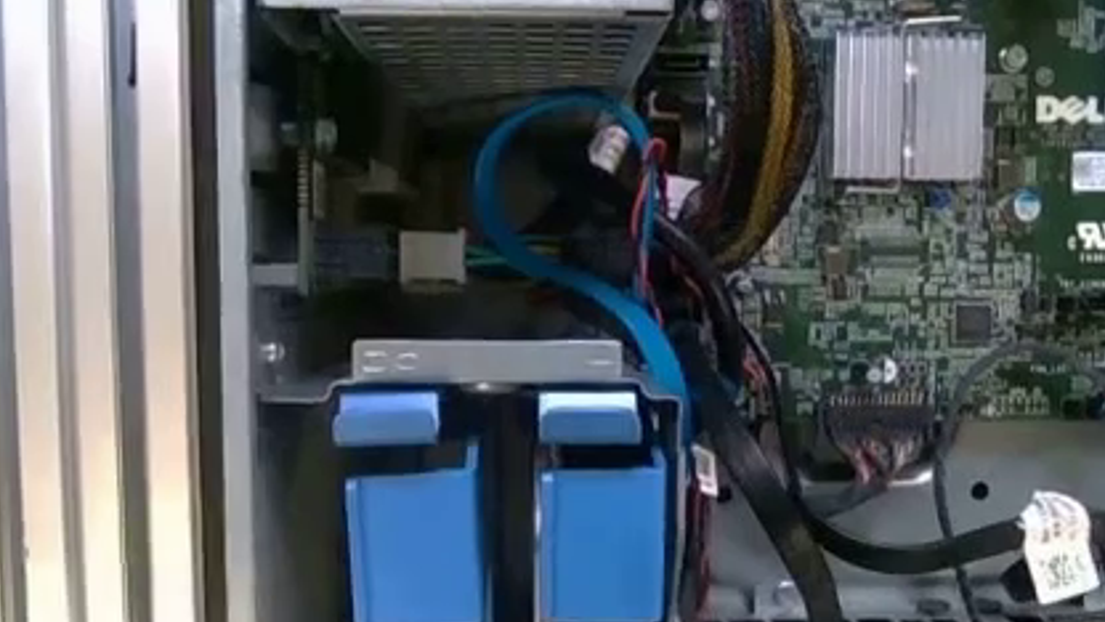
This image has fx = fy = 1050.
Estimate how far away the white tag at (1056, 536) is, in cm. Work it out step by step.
Physical span ≈ 2.1 cm
Edge pixels: (1050, 493), (1066, 598)
Span in the image = sqrt((1066 - 1050)^2 + (598 - 493)^2) = 106 px
Depth = focal length * physical span / span in the image = 1050 * 2.1 / 106 = 20.8 cm
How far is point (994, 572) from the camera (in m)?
0.326
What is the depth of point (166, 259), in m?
0.323
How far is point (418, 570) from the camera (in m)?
0.173
